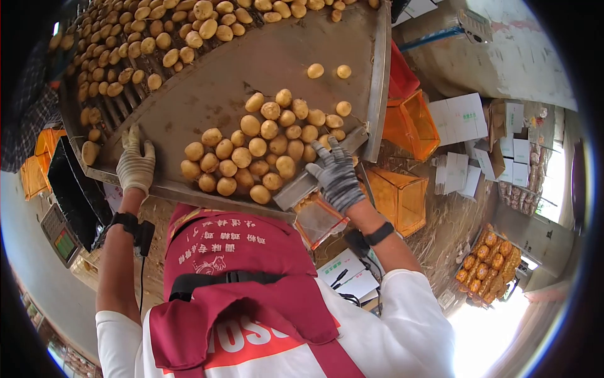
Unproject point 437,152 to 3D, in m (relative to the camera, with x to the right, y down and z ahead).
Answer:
(1.372, -0.328, 1.438)

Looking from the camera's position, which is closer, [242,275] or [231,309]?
[231,309]

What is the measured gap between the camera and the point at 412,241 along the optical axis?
5.373ft

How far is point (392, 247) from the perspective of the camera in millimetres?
335

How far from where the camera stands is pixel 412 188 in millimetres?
911

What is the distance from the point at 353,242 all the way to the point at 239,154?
0.31 m

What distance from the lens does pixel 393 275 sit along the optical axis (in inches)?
11.44

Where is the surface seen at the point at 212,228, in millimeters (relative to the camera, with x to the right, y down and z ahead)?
(-127, 65, 279)

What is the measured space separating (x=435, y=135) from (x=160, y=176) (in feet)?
3.52

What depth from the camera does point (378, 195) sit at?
116.3 centimetres

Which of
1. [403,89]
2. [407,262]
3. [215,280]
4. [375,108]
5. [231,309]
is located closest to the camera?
[231,309]

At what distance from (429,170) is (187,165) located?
1.87 meters

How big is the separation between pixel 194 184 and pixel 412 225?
1.01 metres

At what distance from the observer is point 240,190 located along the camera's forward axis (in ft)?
1.40

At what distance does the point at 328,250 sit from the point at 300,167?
1.14 meters

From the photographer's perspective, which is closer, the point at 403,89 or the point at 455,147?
the point at 403,89

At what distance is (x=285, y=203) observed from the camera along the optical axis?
436 millimetres

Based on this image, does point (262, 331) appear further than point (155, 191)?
No

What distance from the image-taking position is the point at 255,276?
0.24m

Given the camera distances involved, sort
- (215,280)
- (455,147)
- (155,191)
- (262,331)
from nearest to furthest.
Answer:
1. (262,331)
2. (215,280)
3. (155,191)
4. (455,147)

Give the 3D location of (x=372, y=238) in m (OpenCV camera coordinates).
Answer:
(0.161, 0.104, 0.360)

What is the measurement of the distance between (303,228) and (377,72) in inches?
24.21

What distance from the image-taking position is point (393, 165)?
1.36 meters
